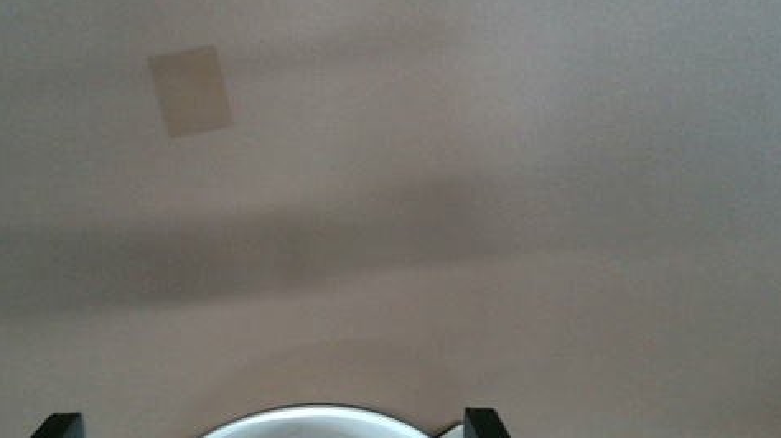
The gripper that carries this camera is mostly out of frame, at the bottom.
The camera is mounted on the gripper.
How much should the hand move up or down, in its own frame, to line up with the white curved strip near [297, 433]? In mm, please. 53 mm down
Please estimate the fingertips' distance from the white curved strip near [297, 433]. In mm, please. About 114 mm
